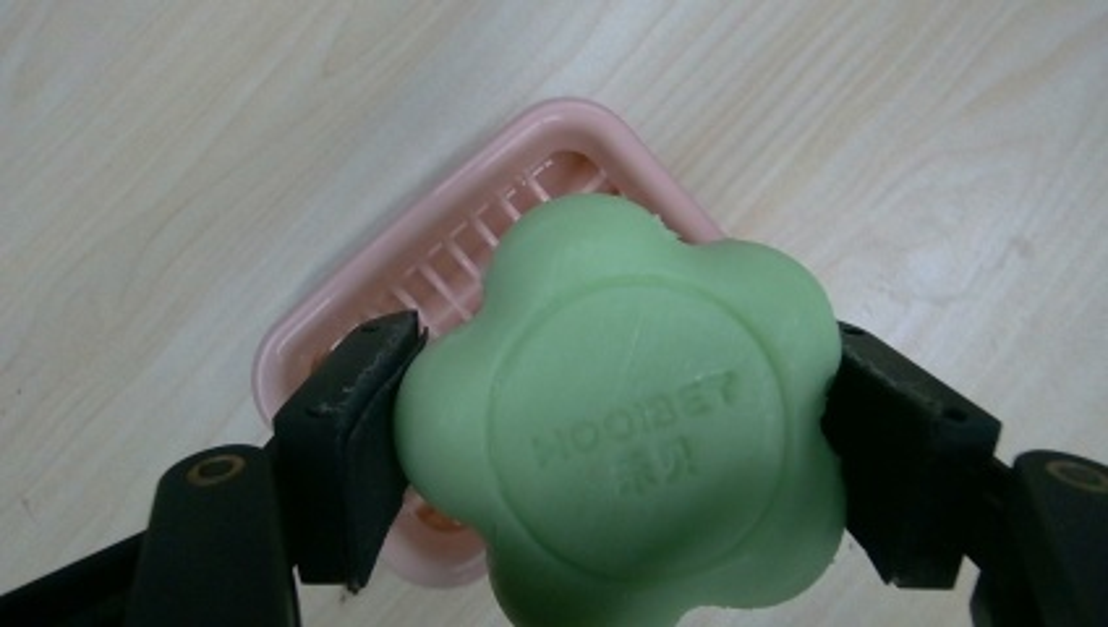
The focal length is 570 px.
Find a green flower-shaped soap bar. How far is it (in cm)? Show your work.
Location: (625, 419)
Edges: (398, 410), (821, 410)
Apparent span = 821 - 398 = 423 px
Real span ≈ 5.7 cm
Depth = focal length * real span / apparent span = 570 * 5.7 / 423 = 7.7 cm
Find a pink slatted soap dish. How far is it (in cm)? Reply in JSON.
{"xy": [429, 262], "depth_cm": 16.4}
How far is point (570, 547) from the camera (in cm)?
7.5
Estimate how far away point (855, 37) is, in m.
0.184
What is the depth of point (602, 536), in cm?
7.4
